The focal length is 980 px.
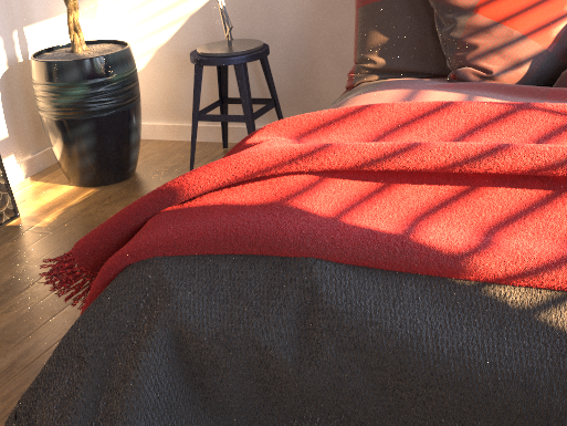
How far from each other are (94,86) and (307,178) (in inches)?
77.1

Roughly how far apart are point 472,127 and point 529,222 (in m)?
0.43

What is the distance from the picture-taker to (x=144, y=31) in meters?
4.65

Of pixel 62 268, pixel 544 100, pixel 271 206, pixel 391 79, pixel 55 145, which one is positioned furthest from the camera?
pixel 55 145

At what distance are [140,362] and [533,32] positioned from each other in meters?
1.69

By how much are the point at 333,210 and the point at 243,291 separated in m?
0.26

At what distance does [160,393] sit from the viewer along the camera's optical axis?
2.14m

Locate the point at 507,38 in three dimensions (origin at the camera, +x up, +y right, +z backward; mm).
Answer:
(526, 684, -3093)

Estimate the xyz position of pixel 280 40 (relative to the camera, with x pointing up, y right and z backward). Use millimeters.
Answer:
(743, -16, -4395)

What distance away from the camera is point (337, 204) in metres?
2.18

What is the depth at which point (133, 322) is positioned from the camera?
2196 mm

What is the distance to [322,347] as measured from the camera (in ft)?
6.56

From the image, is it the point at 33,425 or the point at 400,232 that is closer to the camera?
the point at 400,232

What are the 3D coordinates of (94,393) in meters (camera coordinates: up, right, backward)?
(-0.41, -0.43, -2.18)

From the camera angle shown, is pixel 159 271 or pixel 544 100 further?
pixel 544 100

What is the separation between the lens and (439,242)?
1.99 meters

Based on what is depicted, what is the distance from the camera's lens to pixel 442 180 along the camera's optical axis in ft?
7.23

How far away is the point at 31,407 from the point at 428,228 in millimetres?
1031

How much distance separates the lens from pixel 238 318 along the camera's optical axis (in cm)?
208

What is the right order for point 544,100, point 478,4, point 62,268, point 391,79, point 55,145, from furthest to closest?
1. point 55,145
2. point 391,79
3. point 478,4
4. point 544,100
5. point 62,268

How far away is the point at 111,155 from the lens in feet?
13.6

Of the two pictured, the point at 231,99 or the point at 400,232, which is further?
the point at 231,99

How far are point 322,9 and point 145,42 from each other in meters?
0.90
